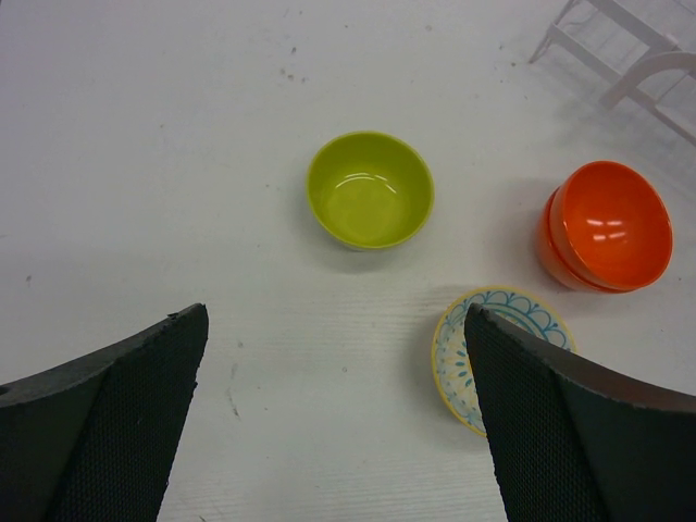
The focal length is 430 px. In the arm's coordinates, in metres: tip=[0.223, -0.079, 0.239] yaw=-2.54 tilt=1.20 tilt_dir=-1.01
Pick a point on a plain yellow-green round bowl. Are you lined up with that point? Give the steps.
Plain yellow-green round bowl: pixel (371, 190)
Spot straight below the gripper: (316, 387)
Error right in the picture ≈ 0.047 m
Error up in the picture ≈ 0.181 m
Picture right, in the arm's axes = (cos(yaw), sin(yaw)) = (cos(-2.54), sin(-2.54)) = (-0.824, -0.566)
Picture up, in the arm's axes = (-sin(yaw), cos(yaw)) = (0.566, -0.824)
Move = error right × picture right + error up × picture up = 0.047 × (-0.824, -0.566) + 0.181 × (0.566, -0.824) = (0.064, -0.176) m
Goal = tip + move = (0.223, -0.079) + (0.064, -0.176) = (0.287, -0.255) m
Distance to move = √(0.064² + (-0.176)²) = 0.187 m
Lined up (within 0.02 m)? 0.187 ≥ 0.02, so no
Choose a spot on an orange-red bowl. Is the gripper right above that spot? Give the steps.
Orange-red bowl: pixel (610, 225)
Spot straight below the gripper: (316, 387)
Error right in the picture ≈ 0.268 m
Error up in the picture ≈ 0.142 m
Picture right, in the arm's axes = (cos(yaw), sin(yaw)) = (cos(-2.54), sin(-2.54)) = (-0.824, -0.566)
Picture up, in the arm's axes = (-sin(yaw), cos(yaw)) = (0.566, -0.824)
Move = error right × picture right + error up × picture up = 0.268 × (-0.824, -0.566) + 0.142 × (0.566, -0.824) = (-0.140, -0.269) m
Goal = tip + move = (0.223, -0.079) + (-0.140, -0.269) = (0.083, -0.348) m
Distance to move = √((-0.140)² + (-0.269)²) = 0.303 m
Lined up (within 0.02 m)? 0.303 ≥ 0.02, so no
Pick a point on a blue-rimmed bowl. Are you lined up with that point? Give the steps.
Blue-rimmed bowl: pixel (525, 310)
Spot straight below the gripper: (316, 387)
Error right in the picture ≈ 0.174 m
Error up in the picture ≈ 0.059 m
Picture right, in the arm's axes = (cos(yaw), sin(yaw)) = (cos(-2.54), sin(-2.54)) = (-0.824, -0.566)
Picture up, in the arm's axes = (-sin(yaw), cos(yaw)) = (0.566, -0.824)
Move = error right × picture right + error up × picture up = 0.174 × (-0.824, -0.566) + 0.059 × (0.566, -0.824) = (-0.110, -0.147) m
Goal = tip + move = (0.223, -0.079) + (-0.110, -0.147) = (0.113, -0.226) m
Distance to move = √((-0.110)² + (-0.147)²) = 0.184 m
Lined up (within 0.02 m)? 0.184 ≥ 0.02, so no
